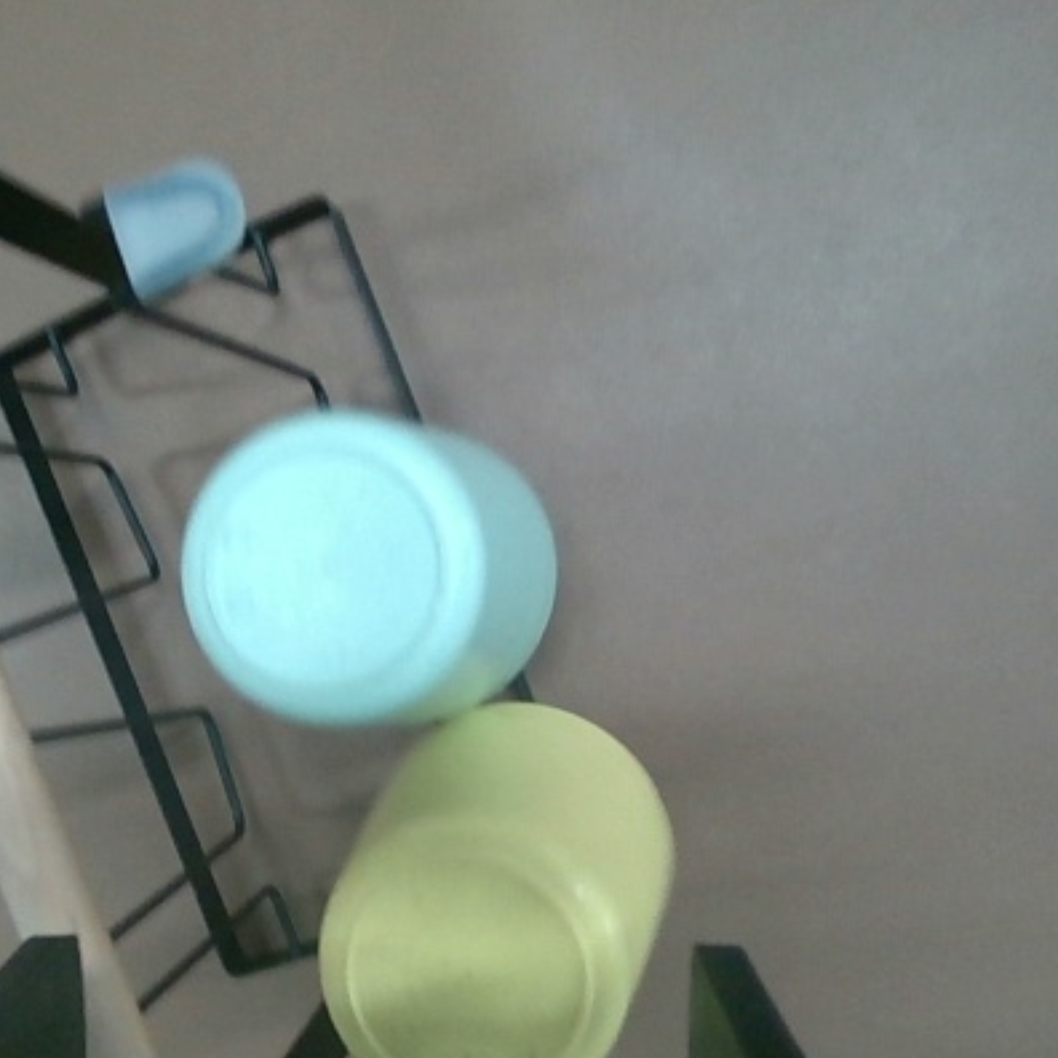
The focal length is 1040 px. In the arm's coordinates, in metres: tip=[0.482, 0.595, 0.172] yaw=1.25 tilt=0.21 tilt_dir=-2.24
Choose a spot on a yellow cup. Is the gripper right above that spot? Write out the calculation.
Yellow cup: at (495, 907)
Spot straight below the gripper: (416, 933)
Error right in the picture ≈ 0.014 m
Error up in the picture ≈ 0.006 m
Picture right, in the arm's axes = (cos(yaw), sin(yaw)) = (cos(1.25), sin(1.25)) = (0.315, 0.949)
Picture up, in the arm's axes = (-sin(yaw), cos(yaw)) = (-0.949, 0.315)
Move = error right × picture right + error up × picture up = 0.014 × (0.315, 0.949) + 0.006 × (-0.949, 0.315) = (-0.001, 0.015) m
New position = tip + move = (0.482, 0.595) + (-0.001, 0.015) = (0.481, 0.610) m
Distance to move = √((-0.001)² + 0.015²) = 0.015 m
Lined up (within 0.02 m)? 0.015 < 0.02, so yes
